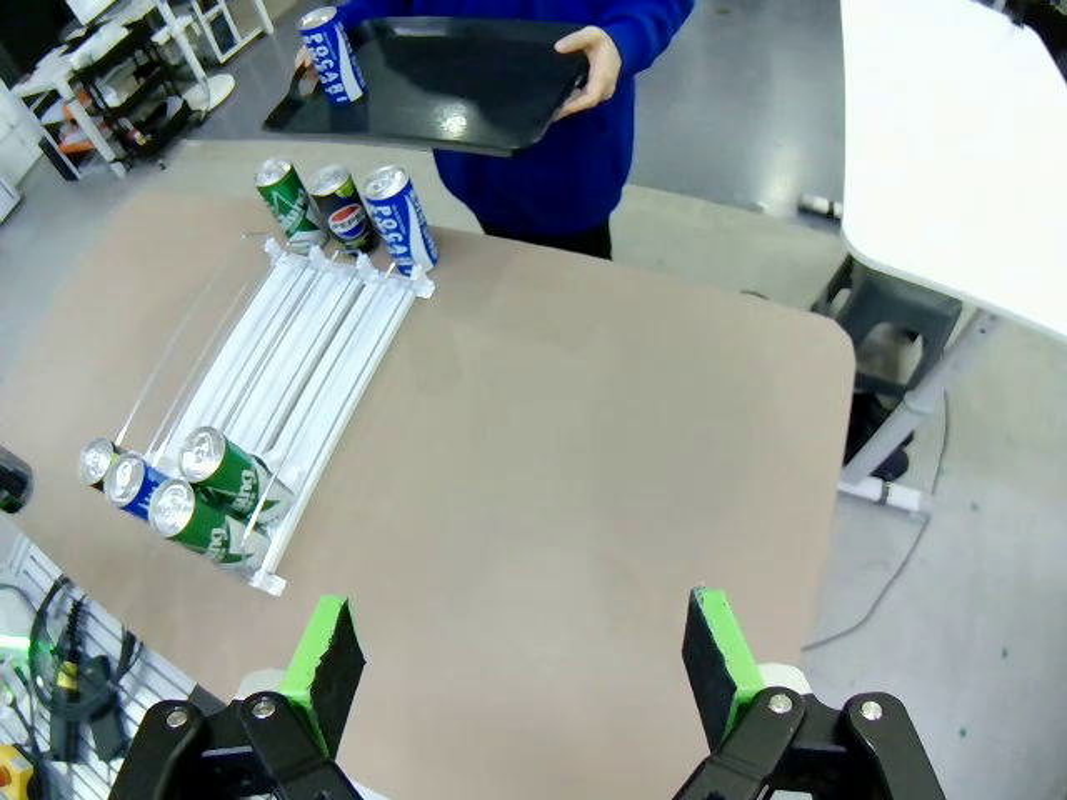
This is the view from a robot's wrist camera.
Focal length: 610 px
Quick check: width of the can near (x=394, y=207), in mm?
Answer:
53 mm or so.
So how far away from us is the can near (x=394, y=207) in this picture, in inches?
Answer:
It's about 23.4 in away.
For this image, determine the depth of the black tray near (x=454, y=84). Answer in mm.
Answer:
The depth is 603 mm.
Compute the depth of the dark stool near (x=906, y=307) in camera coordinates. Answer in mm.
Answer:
Approximately 1163 mm.
